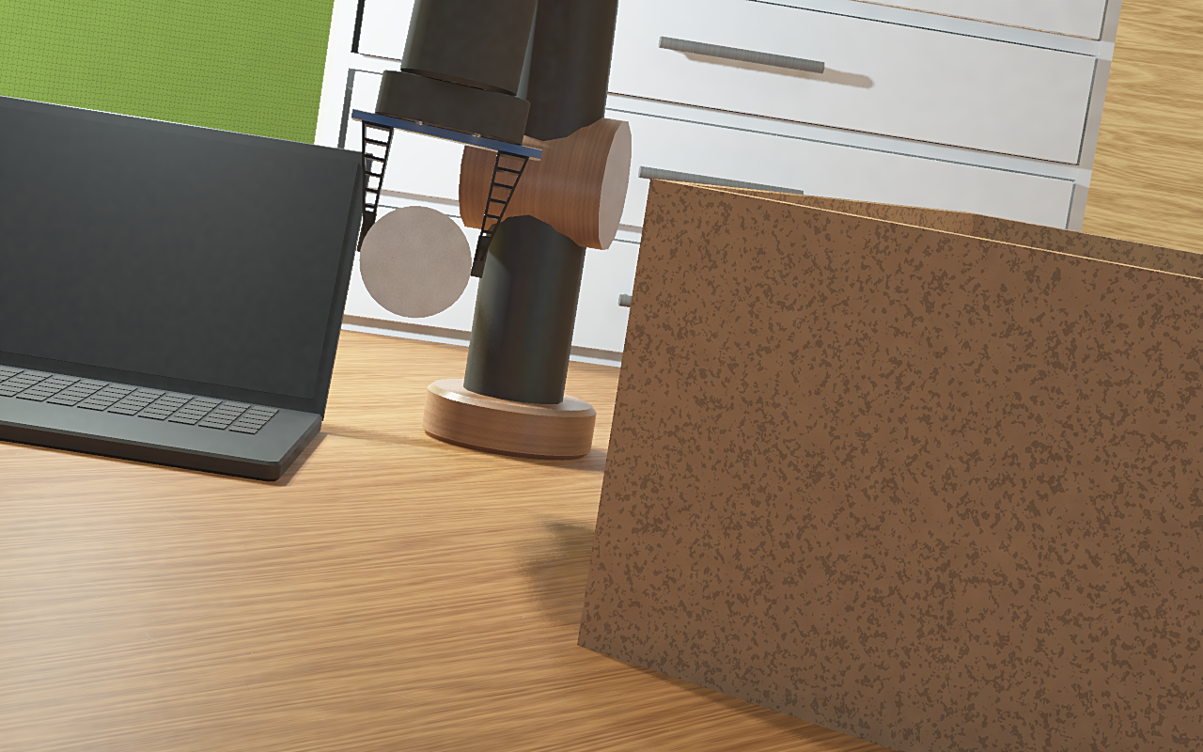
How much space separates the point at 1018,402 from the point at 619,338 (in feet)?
4.18

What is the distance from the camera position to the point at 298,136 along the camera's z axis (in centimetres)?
448.0

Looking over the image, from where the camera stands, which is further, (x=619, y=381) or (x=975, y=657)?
(x=619, y=381)

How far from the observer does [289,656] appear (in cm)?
103.7

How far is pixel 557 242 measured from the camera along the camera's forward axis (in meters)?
1.67

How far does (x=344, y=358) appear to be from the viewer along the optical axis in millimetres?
2036

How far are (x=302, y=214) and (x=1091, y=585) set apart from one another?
0.83m

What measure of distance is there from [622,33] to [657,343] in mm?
1155

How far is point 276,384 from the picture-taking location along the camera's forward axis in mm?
1641

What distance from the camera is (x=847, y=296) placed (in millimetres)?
1052

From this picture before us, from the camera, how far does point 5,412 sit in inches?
57.30

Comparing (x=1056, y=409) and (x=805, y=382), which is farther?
(x=805, y=382)

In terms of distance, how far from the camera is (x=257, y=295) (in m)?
1.66

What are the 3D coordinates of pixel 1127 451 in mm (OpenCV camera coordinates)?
(210, 30, 974)

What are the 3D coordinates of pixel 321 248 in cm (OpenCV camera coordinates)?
(-19.2, -8.7, 167.7)

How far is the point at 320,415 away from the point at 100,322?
0.537ft

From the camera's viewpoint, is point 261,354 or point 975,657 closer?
point 975,657
